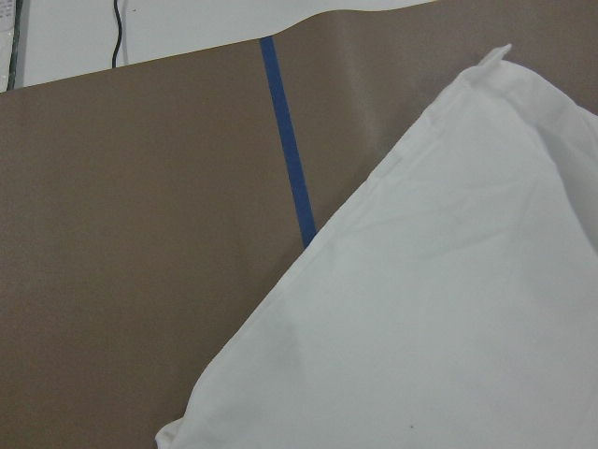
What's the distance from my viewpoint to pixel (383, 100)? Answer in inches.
approx. 12 in
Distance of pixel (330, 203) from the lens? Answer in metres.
approx. 0.29 m
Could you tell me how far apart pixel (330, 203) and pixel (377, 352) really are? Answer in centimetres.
approx. 10 cm
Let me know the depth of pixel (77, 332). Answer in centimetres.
approx. 27 cm
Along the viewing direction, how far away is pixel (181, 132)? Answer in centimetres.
approx. 31 cm
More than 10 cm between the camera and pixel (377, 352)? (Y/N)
Y
